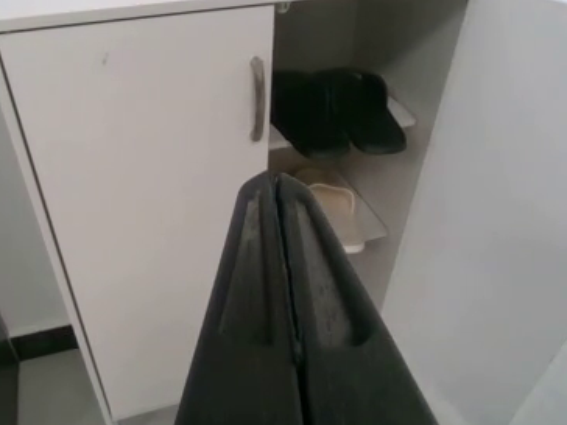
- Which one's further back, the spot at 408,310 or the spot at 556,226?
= spot at 408,310
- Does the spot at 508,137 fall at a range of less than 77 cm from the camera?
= Yep
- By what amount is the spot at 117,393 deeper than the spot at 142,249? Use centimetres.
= 15.2
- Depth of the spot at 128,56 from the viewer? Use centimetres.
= 43.2
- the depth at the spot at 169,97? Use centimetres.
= 47.0
